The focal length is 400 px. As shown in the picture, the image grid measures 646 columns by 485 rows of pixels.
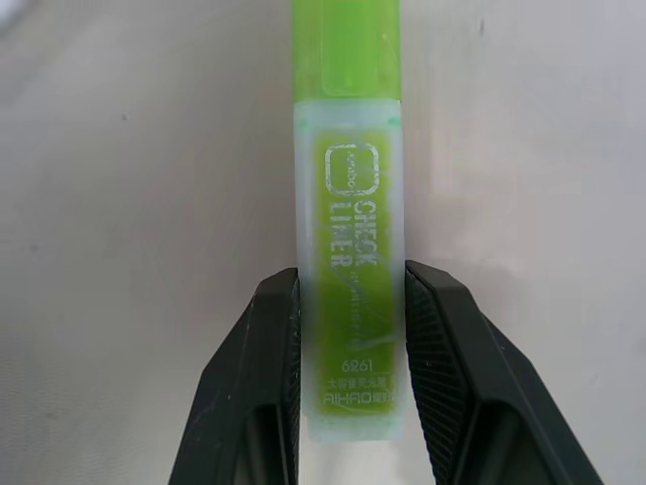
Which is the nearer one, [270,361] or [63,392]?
[270,361]

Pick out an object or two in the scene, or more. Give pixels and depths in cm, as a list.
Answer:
- green marker [350, 231]: 8.0 cm

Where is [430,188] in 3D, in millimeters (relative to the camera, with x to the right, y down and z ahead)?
(29, -14, 101)

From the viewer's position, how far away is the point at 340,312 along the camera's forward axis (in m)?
0.083

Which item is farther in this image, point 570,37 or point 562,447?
point 570,37

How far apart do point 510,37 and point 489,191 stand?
0.038 metres

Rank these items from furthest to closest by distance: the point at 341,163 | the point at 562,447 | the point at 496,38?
1. the point at 496,38
2. the point at 341,163
3. the point at 562,447

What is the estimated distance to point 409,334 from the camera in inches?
3.26

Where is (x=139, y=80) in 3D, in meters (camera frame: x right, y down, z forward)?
(-0.043, -0.039, 0.095)

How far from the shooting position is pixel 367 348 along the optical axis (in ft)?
0.276

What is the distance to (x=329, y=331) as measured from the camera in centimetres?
8.4

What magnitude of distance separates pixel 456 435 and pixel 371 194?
4.5 cm

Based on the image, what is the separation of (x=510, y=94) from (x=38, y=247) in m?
0.125

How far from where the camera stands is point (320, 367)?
85mm

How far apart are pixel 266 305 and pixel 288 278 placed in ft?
0.038

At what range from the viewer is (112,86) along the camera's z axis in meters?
0.096

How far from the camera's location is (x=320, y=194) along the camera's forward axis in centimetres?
7.9

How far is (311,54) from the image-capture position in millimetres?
77
